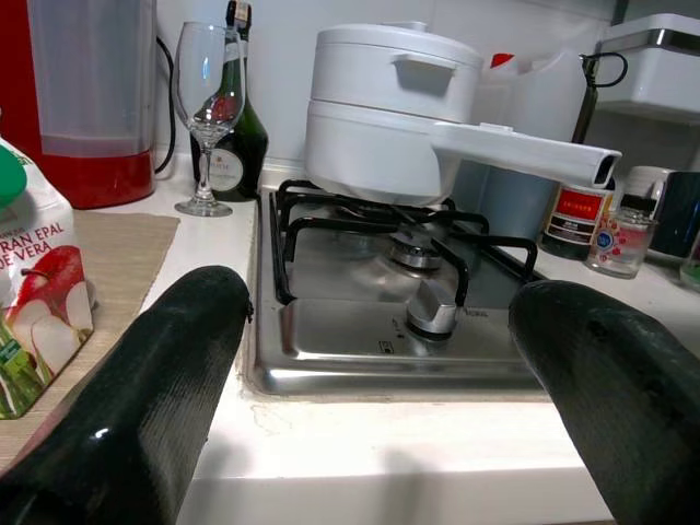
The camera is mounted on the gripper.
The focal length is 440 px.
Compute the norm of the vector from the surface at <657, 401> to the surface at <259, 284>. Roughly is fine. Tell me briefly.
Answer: Around 267 mm.
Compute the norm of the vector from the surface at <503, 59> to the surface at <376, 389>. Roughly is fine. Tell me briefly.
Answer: Around 572 mm.
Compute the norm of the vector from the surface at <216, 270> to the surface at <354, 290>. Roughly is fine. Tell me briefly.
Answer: Around 227 mm.
